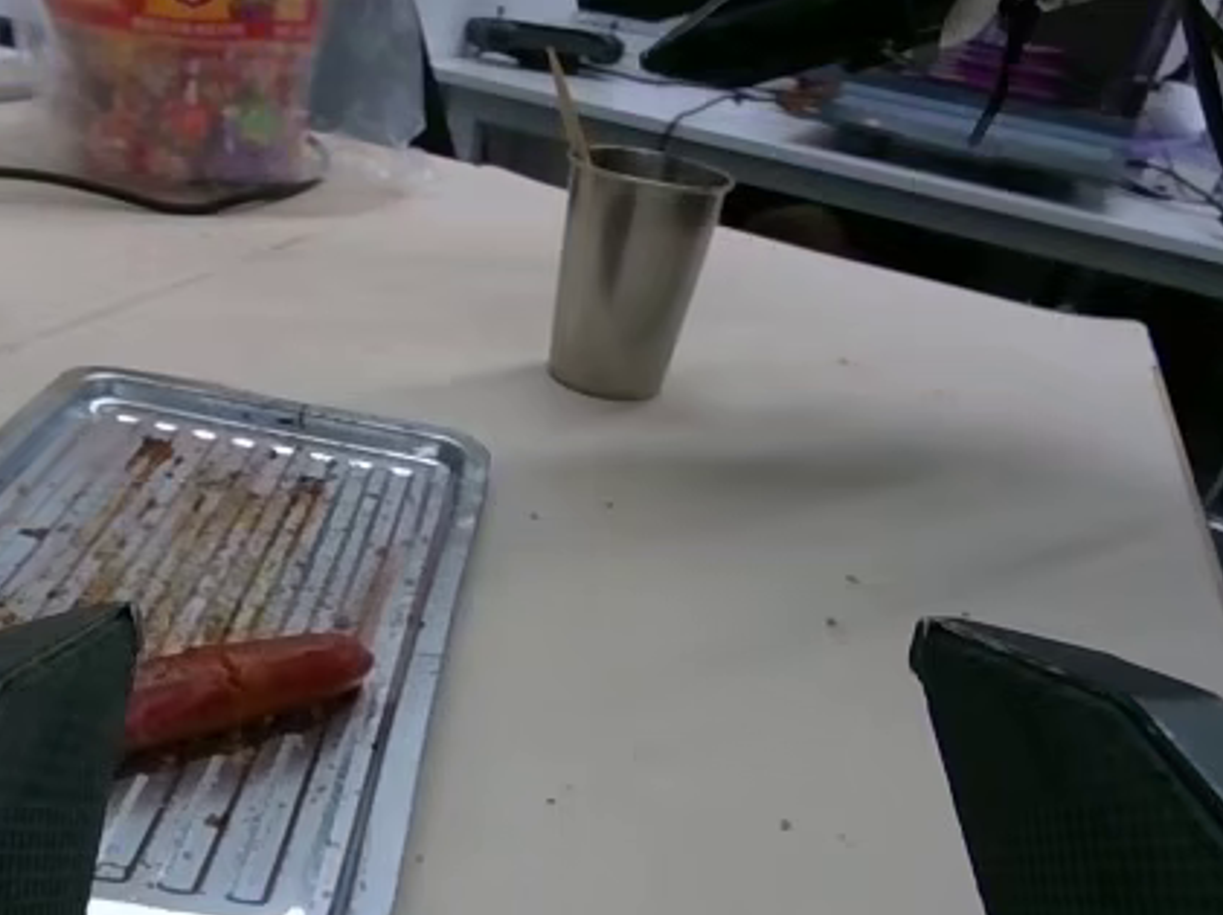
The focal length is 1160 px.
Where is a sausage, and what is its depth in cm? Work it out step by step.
Location: (251, 689)
Edges: (235, 646), (254, 722)
Span in pixels = √((254 - 235)² + (722 - 646)²) = 78 px
Physical span ≈ 1.6 cm
Depth = focal length · physical span / span in pixels = 1160 · 1.6 / 78 = 23.8 cm
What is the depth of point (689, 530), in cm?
36.7
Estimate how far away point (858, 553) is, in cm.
36.9
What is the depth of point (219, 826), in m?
0.221
